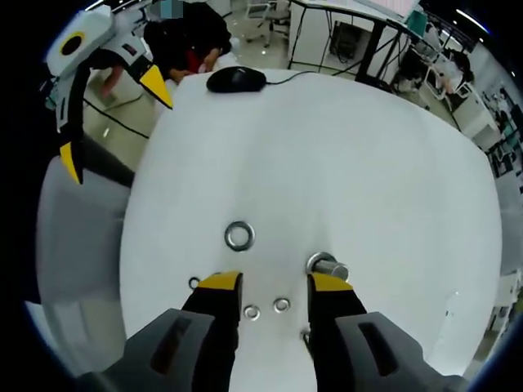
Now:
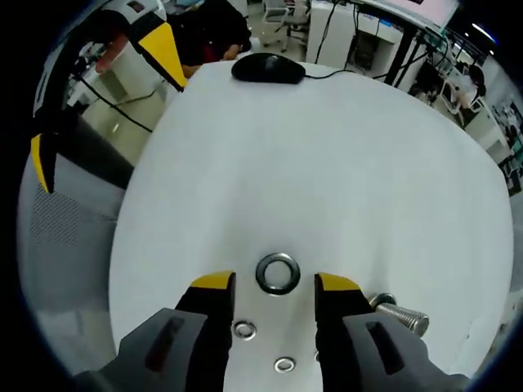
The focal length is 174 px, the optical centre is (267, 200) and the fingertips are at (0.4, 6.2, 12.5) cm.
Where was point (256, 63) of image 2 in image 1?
[225, 77]
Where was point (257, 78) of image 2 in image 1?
[228, 89]
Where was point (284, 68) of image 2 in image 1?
[249, 78]
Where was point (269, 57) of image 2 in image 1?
[235, 72]
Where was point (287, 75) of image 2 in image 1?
[252, 84]
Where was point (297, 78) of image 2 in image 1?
[260, 86]
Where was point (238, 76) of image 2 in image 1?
[212, 89]
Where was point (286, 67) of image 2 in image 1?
[251, 77]
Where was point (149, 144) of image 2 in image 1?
[146, 152]
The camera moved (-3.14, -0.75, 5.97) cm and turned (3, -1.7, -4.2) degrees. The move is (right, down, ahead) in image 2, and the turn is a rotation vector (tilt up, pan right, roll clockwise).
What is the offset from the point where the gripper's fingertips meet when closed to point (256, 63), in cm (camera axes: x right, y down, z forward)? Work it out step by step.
Same point in image 1: (225, 77)
Lens distortion: too large to triangulate
Estimated depth ~ 18.5 cm
Right of the camera ~ -1.5 cm
Down from the camera ~ -18.9 cm
Offset = (right, down, depth) - fingertips = (-1.5, -18.9, 18.5) - (0.4, 6.2, 12.5) = (-1.9, -25.1, 6.0) cm
Between the fingers? no
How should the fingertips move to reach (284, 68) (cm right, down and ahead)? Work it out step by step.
Same point in image 1: (249, 78)
Lens distortion: too large to triangulate
Estimated depth ~ 18.6 cm
Right of the camera ~ 2.4 cm
Down from the camera ~ -18.0 cm
Offset = (right, down, depth) - fingertips = (2.4, -18.0, 18.6) - (0.4, 6.2, 12.5) = (2.0, -24.2, 6.1) cm
Between the fingers? no
